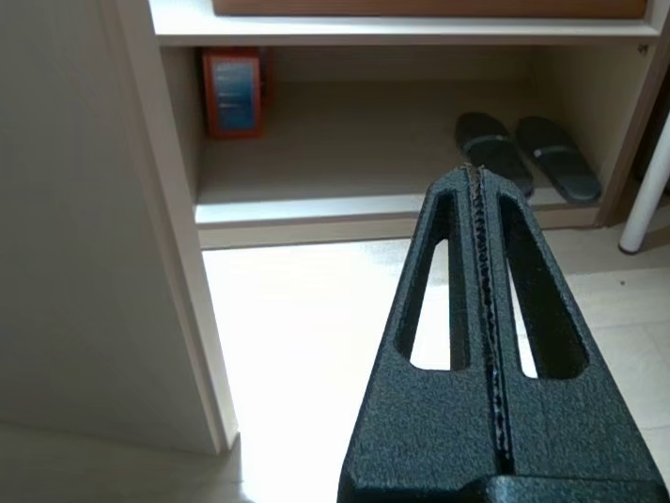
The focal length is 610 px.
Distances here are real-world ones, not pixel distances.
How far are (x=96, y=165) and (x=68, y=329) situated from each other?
0.845 ft

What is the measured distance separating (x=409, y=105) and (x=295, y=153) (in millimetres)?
306

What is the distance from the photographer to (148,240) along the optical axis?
575mm

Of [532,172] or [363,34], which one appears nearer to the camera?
[363,34]

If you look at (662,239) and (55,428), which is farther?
(662,239)

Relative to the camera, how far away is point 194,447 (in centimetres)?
85.0

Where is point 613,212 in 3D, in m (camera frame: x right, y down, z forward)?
(0.568, -0.080, 1.181)

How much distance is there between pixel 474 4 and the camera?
91.1 centimetres

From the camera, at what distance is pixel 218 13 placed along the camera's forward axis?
90.8 cm

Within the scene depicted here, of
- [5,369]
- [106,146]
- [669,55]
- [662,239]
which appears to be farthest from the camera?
[662,239]

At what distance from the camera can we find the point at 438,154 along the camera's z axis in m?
1.252

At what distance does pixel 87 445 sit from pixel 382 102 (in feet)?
2.943

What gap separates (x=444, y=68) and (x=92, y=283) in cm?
106.7

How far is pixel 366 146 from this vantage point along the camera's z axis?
127.5 cm

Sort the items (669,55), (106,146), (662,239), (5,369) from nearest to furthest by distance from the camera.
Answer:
(106,146) < (5,369) < (669,55) < (662,239)

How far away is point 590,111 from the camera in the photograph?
116.6 centimetres

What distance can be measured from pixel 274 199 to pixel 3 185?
2.071 feet

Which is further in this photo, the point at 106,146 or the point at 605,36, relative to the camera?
the point at 605,36

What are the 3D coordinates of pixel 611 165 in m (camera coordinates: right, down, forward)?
(0.536, -0.168, 1.119)

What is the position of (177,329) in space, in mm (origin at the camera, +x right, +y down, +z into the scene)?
(-161, 80, 663)

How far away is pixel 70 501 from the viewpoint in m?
0.836

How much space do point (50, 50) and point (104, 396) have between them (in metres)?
0.477

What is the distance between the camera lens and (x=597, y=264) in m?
1.099
